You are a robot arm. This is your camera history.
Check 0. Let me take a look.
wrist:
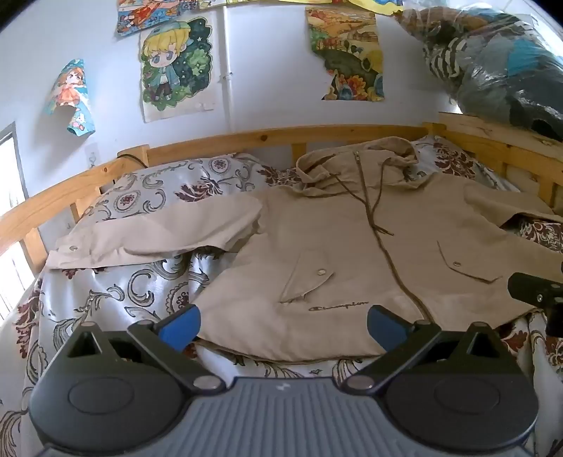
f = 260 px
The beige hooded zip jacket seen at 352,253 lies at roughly 44 cm from the camera.
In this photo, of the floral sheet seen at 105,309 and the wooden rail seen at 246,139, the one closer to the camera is the floral sheet.
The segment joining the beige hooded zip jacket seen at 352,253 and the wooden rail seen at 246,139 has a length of 51 cm.
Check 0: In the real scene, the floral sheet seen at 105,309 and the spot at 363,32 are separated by 104 cm, point to point.
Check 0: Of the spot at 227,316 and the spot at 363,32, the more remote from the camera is the spot at 363,32.
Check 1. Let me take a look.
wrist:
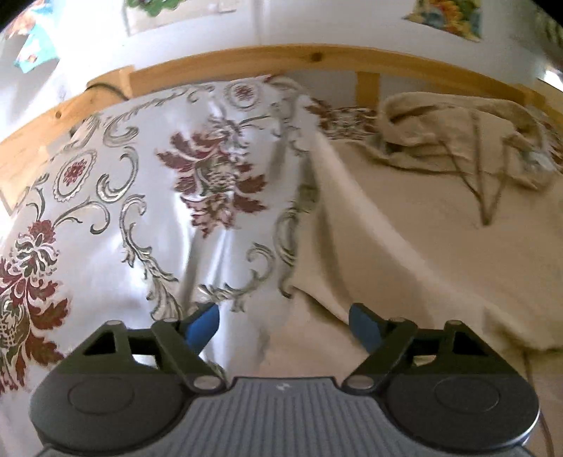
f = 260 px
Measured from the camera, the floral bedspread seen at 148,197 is 23 cm away.
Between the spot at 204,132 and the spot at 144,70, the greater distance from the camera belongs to the spot at 144,70.
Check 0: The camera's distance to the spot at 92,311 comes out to 25 cm.
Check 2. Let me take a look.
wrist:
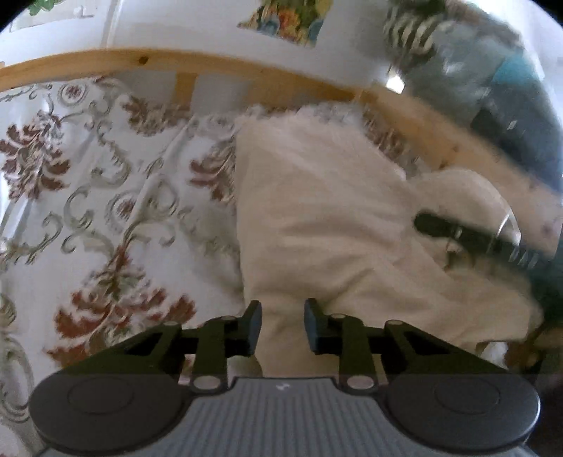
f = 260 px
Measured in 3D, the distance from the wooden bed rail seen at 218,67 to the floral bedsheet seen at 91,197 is 41 cm.
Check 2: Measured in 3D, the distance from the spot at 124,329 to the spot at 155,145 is 33 cm.
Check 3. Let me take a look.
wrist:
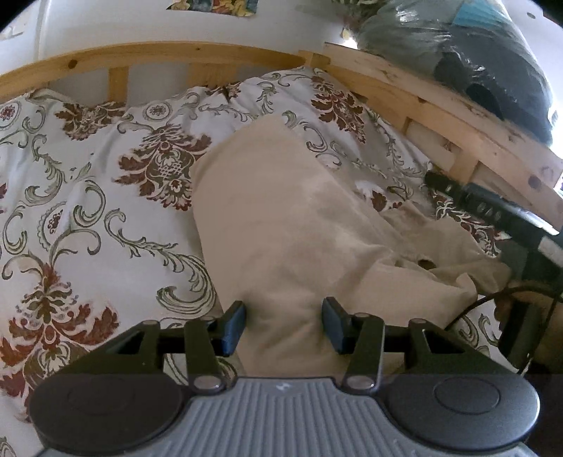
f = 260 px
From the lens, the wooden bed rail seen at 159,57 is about 41 cm away.
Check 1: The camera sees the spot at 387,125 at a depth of 33 cm.
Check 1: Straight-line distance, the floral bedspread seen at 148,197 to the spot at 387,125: 32 cm.
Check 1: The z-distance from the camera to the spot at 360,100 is 46 cm.
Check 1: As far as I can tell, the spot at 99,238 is 20 cm from the camera.
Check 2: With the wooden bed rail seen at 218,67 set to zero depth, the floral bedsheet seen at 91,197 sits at -21 cm.
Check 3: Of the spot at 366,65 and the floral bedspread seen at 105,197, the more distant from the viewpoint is the spot at 366,65.
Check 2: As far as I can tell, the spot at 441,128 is 55 cm from the camera.
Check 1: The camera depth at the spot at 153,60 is 41 cm.
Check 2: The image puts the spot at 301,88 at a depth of 61 cm.
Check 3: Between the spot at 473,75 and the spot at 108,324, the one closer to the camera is the spot at 108,324.
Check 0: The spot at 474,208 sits 47 cm from the camera.
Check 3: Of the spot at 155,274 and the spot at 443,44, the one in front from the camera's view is the spot at 155,274.
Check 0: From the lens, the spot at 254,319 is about 31 cm away.
